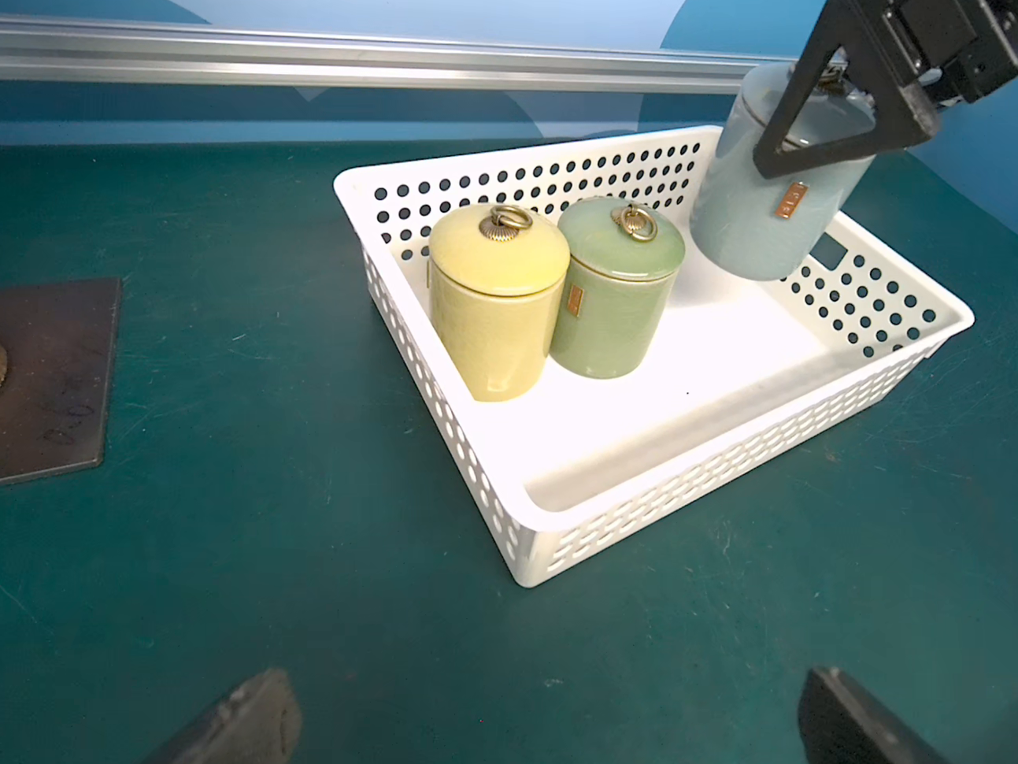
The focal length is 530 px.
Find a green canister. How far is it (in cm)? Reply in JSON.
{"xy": [610, 298], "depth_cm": 30.5}
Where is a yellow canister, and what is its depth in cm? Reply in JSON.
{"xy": [499, 298], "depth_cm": 27.2}
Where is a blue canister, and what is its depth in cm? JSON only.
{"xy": [760, 218], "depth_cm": 29.4}
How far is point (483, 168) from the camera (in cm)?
36.3
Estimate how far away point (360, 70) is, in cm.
43.2
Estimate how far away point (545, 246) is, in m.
0.284
